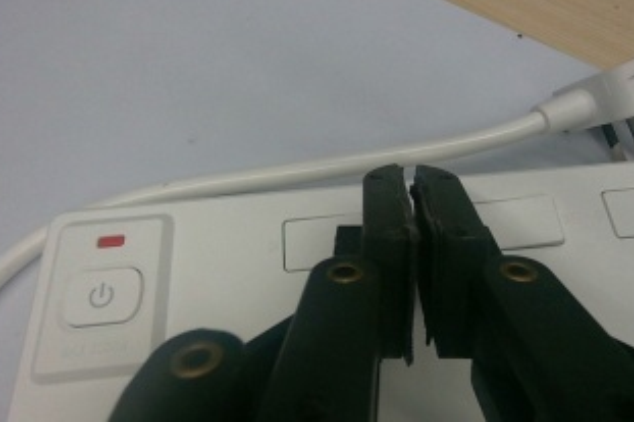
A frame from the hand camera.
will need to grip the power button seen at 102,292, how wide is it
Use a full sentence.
The power button seen at 102,292 is roughly 1.2 cm across.
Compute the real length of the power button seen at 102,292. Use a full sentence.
Physically, the power button seen at 102,292 is about 1.8 cm in length.
